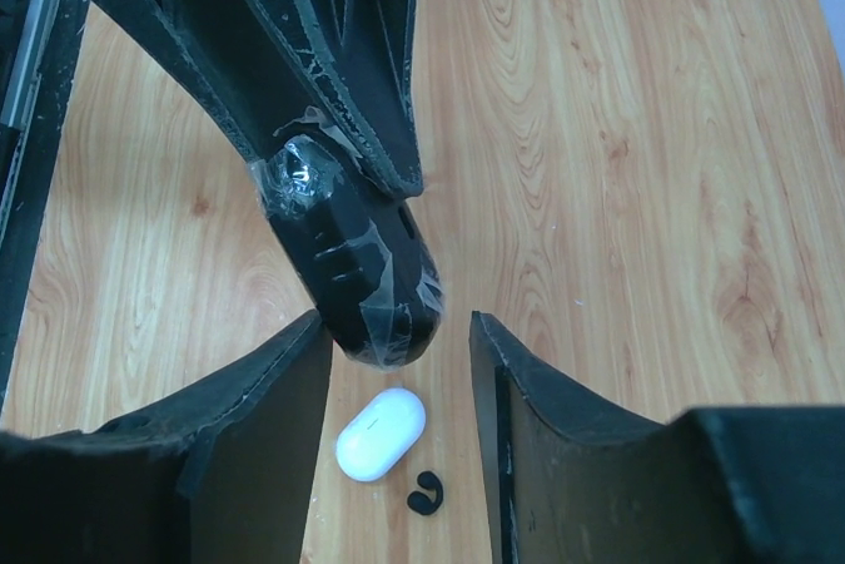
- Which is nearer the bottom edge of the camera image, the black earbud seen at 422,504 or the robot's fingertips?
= the black earbud seen at 422,504
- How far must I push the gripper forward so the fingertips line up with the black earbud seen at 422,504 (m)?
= 0.021
